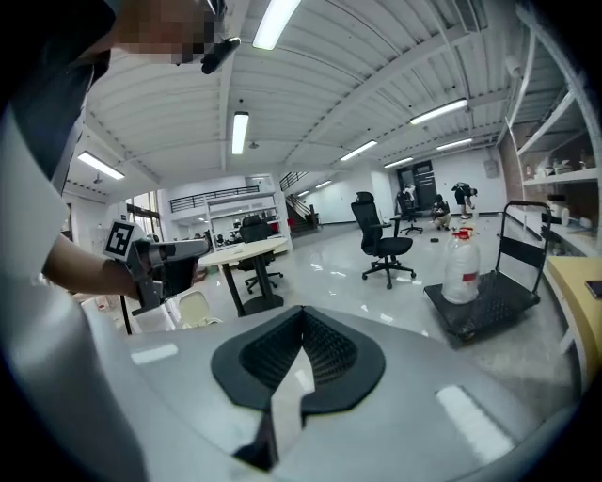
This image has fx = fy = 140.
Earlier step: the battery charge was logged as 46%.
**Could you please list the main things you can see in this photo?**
The photo shows office chairs, a table, a platform cart carrying clear plastic bottles, shelves, a staircase, ceiling lights and a few people.

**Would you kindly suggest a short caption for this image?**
Fisheye view of a bright indoor workspace

**How far apart are the point located at (193, 306) and the spot at (360, 262) in real space, point to point? I need it in metres.**
2.38 m

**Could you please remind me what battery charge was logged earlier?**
It was 46%.

**what is distance of the spot at (283, 107) to the camera
I need it in metres.**
1.92 m

**Can you tell me whether the spot at (304, 145) or the spot at (360, 262) is closer to the camera?**
the spot at (360, 262)

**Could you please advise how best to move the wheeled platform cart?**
Hold its upright handle and push it slowly so that the load stays steady.

**From the camera, how far is the point located at (193, 306)? I need it in metres.**
0.73 m

